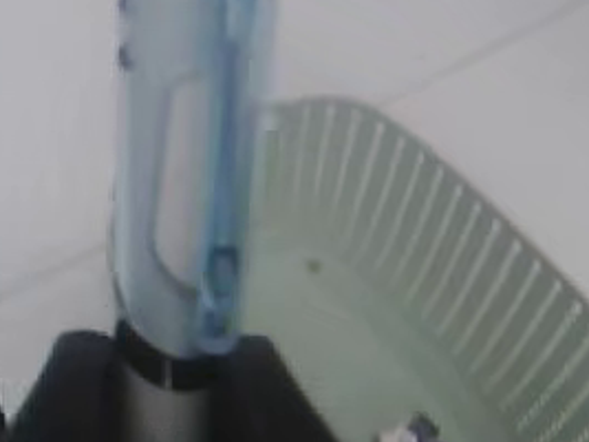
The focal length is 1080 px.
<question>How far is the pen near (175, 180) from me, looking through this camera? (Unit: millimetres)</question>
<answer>107</answer>
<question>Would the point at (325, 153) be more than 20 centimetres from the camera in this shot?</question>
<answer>Yes</answer>
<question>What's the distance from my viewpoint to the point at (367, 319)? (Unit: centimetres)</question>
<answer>54.2</answer>
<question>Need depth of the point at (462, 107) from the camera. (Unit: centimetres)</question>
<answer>63.2</answer>
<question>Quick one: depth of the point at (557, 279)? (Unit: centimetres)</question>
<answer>46.6</answer>
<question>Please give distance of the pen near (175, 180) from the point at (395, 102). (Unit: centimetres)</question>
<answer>53.0</answer>
